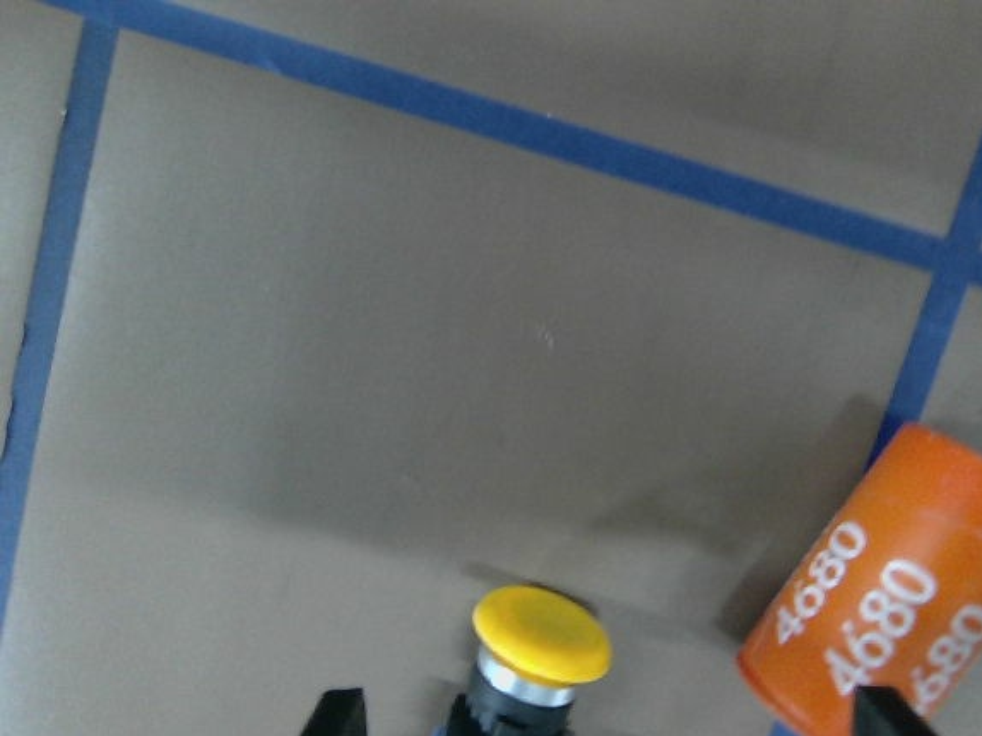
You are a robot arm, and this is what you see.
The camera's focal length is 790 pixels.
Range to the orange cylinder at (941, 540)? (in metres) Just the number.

0.184

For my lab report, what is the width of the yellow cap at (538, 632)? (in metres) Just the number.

0.037

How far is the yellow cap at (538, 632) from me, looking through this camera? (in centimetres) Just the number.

20.5

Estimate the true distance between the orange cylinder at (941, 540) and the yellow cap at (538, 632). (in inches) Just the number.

4.0

